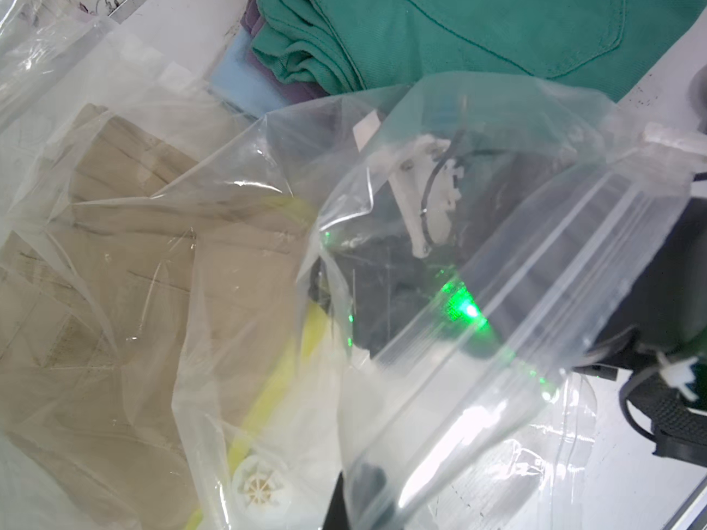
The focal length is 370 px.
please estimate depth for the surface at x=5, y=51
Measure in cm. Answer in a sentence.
In camera coordinates, the surface at x=5, y=51 has a depth of 39.1 cm.

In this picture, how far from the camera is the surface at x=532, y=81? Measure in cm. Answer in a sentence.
The z-distance from the camera to the surface at x=532, y=81 is 24.8 cm.

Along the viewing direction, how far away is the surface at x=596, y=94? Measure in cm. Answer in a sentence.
In this image, the depth of the surface at x=596, y=94 is roughly 24.7 cm.

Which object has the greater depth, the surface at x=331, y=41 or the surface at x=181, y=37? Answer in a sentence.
Checking the surface at x=331, y=41 against the surface at x=181, y=37, the farther from the camera turns out to be the surface at x=181, y=37.

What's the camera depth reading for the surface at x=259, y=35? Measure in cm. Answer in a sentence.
Seen from the camera, the surface at x=259, y=35 lies at a depth of 29.9 cm.

